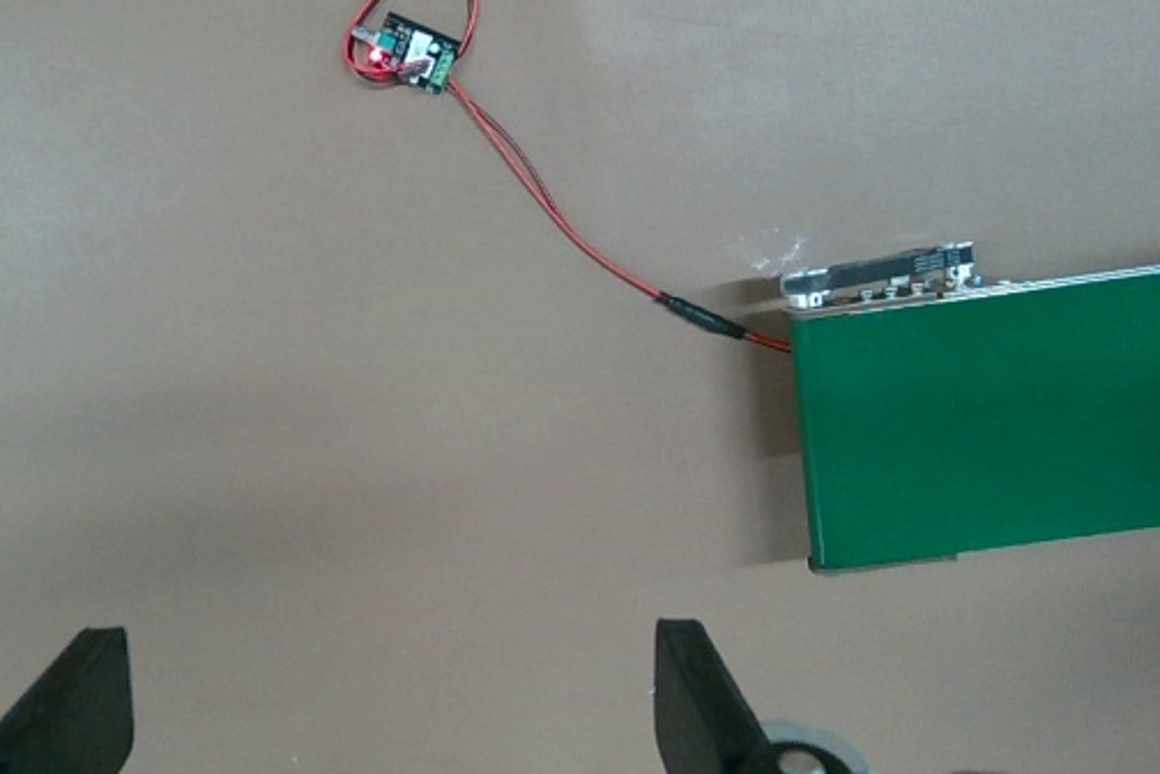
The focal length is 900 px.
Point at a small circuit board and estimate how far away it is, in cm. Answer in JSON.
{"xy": [413, 49], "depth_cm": 54.4}
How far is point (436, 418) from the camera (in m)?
0.583
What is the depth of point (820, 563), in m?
0.520
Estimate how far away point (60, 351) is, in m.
0.584
